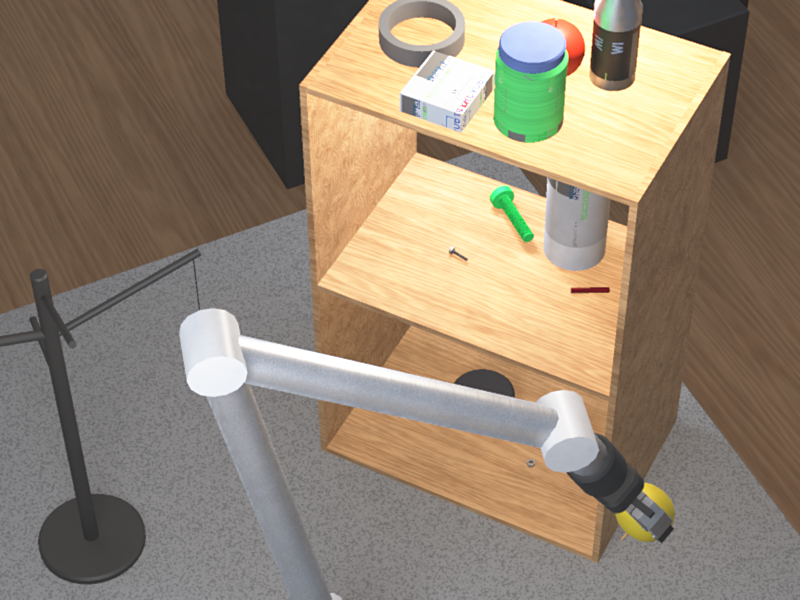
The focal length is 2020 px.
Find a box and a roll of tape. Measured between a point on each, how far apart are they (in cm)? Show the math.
Box: at (446, 91), depth ≈ 215.7 cm
Roll of tape: at (420, 10), depth ≈ 227.4 cm
Difference in the image plane ≈ 10.6 cm
Depth difference = 227.4 − 215.7 = 11.7 cm
Straight-line distance = √(difference in the image plane² + depth difference²) = √(10.6² + 11.7²) = 15.8 cm
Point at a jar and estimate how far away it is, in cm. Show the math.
Pixel: (530, 82)
Edges: (528, 142), (532, 22)
Size in the image = √((532 − 528)² + (142 − 22)²) = 120 px
Real size ≈ 12.6 cm
Depth = focal length × real size / size in the image = 2020 × 12.6 / 120 = 212.1 cm
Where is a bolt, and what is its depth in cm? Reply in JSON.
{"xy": [506, 203], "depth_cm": 249.7}
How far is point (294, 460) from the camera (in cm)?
266.6
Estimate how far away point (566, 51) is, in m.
2.10
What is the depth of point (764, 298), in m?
3.76
